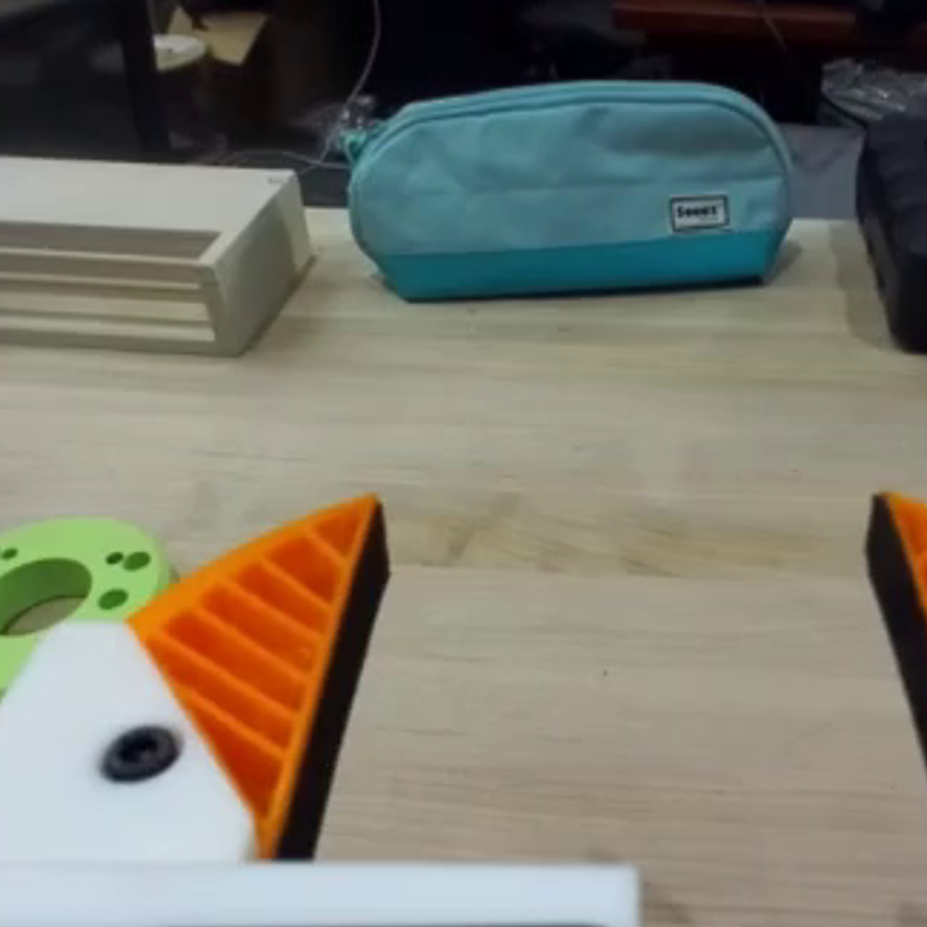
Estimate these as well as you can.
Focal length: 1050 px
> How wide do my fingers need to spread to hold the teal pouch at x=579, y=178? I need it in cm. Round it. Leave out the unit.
11
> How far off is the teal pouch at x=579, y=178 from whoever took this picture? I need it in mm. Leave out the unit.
544
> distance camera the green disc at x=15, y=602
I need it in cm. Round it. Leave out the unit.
38
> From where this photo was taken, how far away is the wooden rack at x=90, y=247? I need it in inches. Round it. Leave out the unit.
21
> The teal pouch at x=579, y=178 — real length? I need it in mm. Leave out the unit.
237
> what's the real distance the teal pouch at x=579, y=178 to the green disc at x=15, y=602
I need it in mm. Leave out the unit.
326
